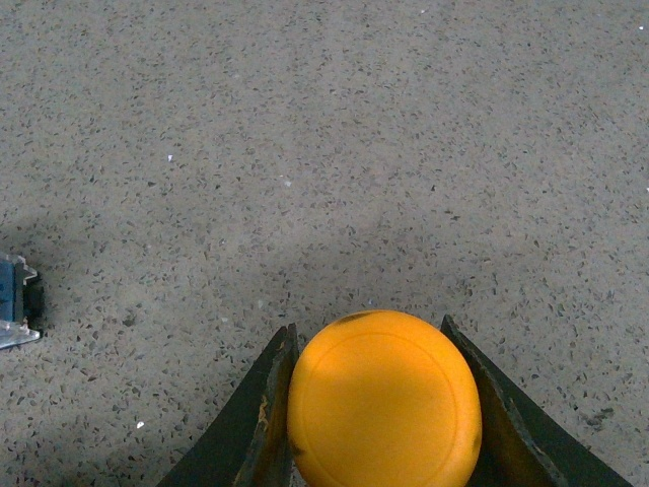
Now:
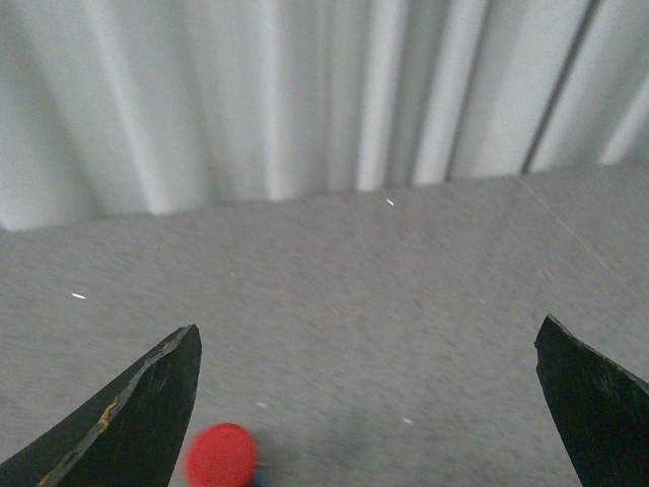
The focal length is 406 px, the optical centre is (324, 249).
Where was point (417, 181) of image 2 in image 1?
out of view
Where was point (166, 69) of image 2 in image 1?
out of view
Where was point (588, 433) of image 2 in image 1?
on the gripper
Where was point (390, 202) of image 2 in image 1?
out of view
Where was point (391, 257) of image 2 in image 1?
out of view
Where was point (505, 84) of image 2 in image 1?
out of view
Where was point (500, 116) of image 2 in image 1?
out of view
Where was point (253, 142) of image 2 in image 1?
out of view
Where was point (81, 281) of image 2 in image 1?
out of view
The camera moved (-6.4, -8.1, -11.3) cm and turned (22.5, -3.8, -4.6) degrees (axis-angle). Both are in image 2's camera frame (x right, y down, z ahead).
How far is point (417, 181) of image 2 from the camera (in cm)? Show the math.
Match in image 1: out of view, so can't triangulate
Estimated depth ≈ 54.8 cm
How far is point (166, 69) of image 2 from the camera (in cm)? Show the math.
Match in image 1: out of view, so can't triangulate
Estimated depth ≈ 39.5 cm
